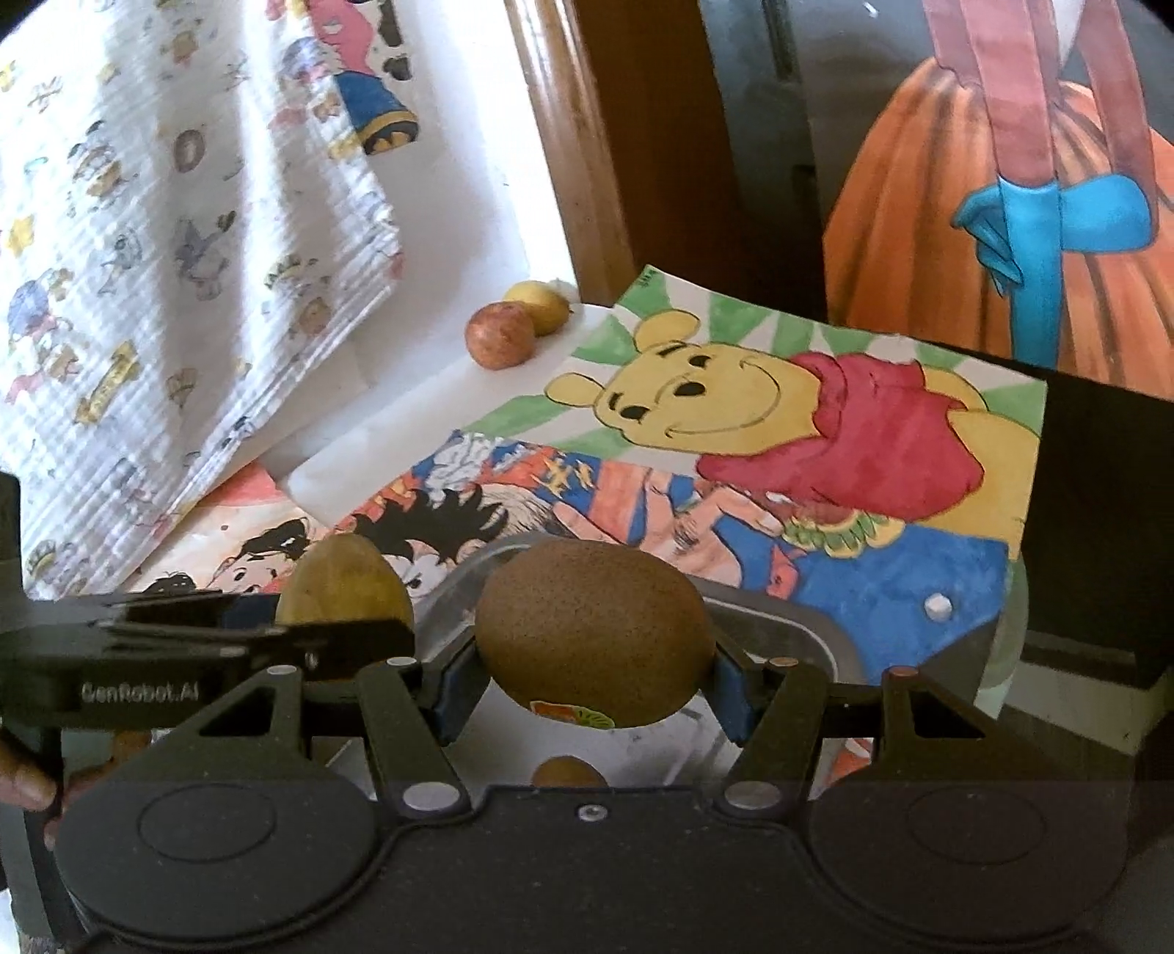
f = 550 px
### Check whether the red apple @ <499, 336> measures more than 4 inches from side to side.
no

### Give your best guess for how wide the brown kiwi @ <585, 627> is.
Probably around 2.1 inches.

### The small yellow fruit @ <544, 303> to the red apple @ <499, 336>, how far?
Best guess: 2.8 inches.

